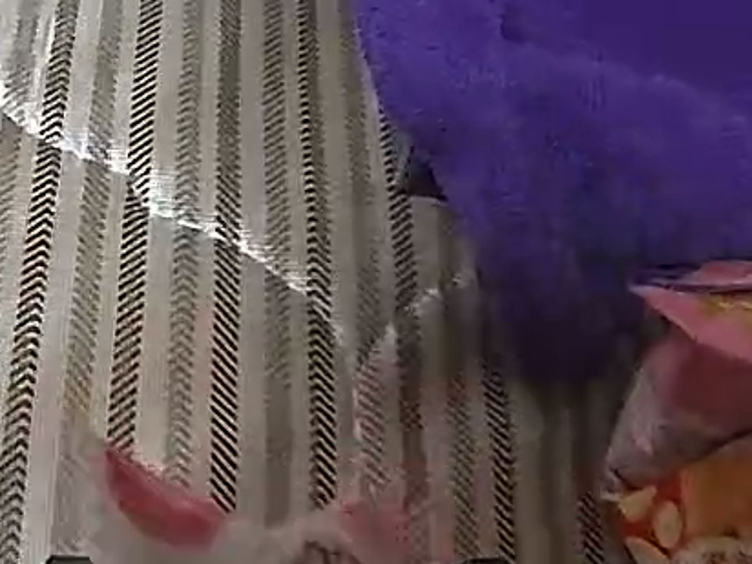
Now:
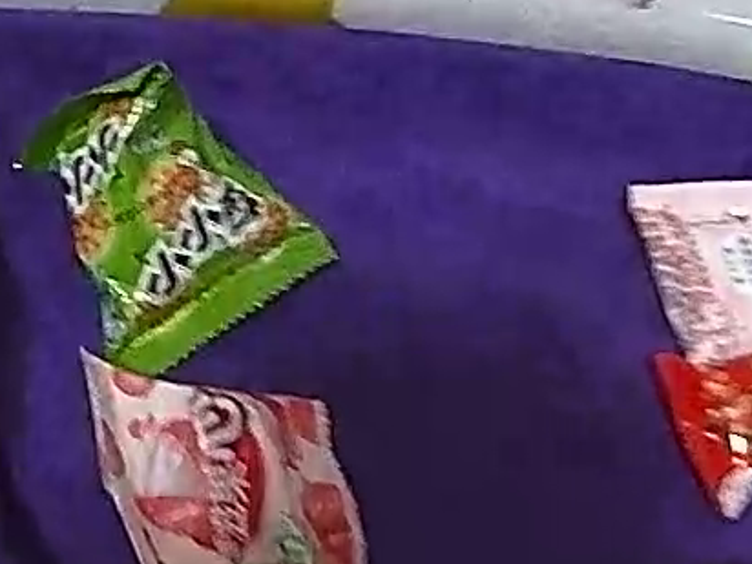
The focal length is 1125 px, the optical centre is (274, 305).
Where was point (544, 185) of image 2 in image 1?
out of view
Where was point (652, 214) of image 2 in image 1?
out of view
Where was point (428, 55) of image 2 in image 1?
out of view
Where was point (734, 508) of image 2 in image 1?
out of view
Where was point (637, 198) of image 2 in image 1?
out of view
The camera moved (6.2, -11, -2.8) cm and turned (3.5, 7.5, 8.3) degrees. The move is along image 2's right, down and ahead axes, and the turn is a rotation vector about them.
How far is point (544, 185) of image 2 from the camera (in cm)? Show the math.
Match in image 1: out of view, so can't triangulate
Depth ~ 38.7 cm
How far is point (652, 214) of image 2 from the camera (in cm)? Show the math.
Match in image 1: out of view, so can't triangulate
Depth ~ 37.7 cm
